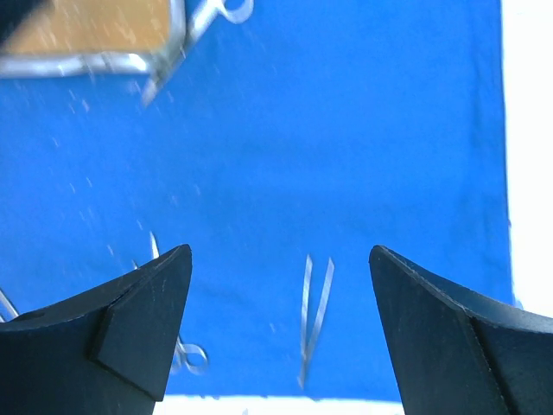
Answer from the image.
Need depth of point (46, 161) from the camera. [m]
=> 0.337 m
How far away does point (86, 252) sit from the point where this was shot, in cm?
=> 35.4 cm
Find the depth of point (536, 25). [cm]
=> 24.5 cm
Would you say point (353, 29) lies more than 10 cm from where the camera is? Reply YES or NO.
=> YES
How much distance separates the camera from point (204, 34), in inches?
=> 11.2 in
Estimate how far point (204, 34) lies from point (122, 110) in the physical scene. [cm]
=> 10.3 cm
